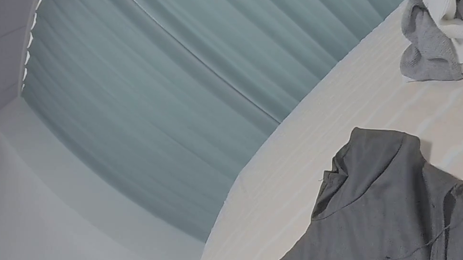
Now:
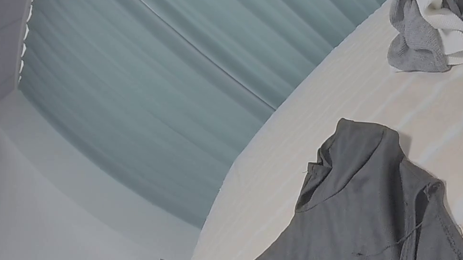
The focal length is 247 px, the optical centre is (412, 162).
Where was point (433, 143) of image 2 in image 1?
[455, 147]
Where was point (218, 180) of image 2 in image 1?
[221, 194]
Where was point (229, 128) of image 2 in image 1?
[233, 141]
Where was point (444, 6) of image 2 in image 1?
[457, 17]
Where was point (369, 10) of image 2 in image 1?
[372, 24]
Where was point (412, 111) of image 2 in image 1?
[430, 118]
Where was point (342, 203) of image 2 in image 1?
[362, 209]
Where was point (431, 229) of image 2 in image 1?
[460, 230]
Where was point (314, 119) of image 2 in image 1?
[324, 129]
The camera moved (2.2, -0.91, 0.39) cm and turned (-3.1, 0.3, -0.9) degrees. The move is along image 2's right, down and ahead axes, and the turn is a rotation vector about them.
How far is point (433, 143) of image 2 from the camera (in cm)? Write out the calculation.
Same point in image 1: (455, 147)
Lens distortion: small
Without the rotation = (455, 147) rotated by (3.1, -0.3, 0.9) degrees = (454, 134)
Parallax in x = 454 - 433 = 21 px
Pixels from centre = 454 - 412 = 42 px
Depth = (focal length * move right - pixels from centre * move ahead) / parallax = (247 * 2.2 - 42 * 0.39) / 21 = (543.4 - 16.38) / 21 = 527.02 / 21 = 25.1 cm
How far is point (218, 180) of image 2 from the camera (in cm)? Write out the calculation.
Same point in image 1: (221, 194)
Lens distortion: too large to triangulate
Estimated depth ≈ 181.2 cm
